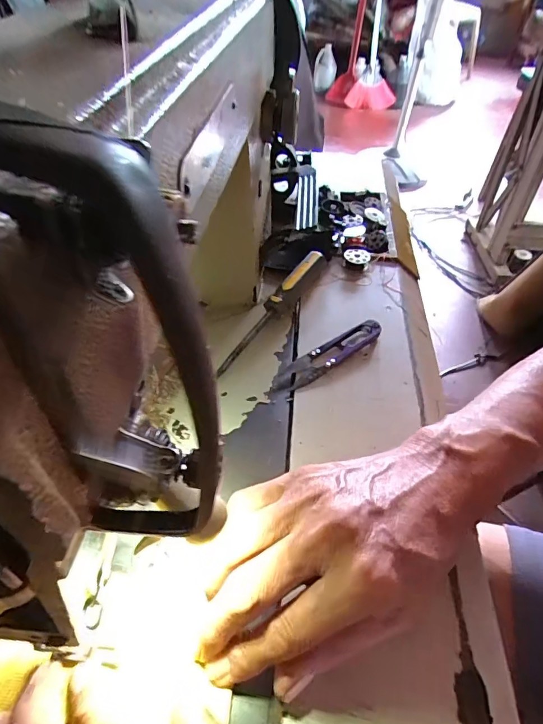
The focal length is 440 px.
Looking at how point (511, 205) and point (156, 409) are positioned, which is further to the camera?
point (511, 205)

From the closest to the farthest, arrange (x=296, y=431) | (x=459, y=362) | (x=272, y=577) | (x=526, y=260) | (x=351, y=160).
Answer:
(x=272, y=577) → (x=296, y=431) → (x=459, y=362) → (x=526, y=260) → (x=351, y=160)

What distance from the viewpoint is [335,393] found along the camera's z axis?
12.94 inches

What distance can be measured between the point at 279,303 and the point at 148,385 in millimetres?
129

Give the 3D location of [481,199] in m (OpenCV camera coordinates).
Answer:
(1.045, -0.810, 2.195)

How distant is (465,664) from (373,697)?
0.163 feet

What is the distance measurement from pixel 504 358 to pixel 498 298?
0.735 feet

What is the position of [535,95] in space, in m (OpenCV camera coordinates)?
(0.875, -0.885, 1.460)

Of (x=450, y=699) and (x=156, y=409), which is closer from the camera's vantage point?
(x=450, y=699)

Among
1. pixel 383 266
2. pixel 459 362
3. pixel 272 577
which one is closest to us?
pixel 272 577

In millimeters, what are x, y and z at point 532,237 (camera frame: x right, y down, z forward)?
(985, -472, 1664)

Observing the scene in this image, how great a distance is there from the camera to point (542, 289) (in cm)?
142.2

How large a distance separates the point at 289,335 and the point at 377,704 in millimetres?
249

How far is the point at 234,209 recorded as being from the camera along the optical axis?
0.331m

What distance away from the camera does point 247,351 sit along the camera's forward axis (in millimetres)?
350

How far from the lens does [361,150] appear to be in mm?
2415

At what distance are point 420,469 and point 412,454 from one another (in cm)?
1.3

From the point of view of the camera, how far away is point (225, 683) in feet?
0.646

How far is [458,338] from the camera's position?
1.574 meters

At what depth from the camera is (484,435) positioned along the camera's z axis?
0.807 feet

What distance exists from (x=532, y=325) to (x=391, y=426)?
153.7 cm

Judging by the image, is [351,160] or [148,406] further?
[351,160]

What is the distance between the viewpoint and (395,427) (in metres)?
0.309
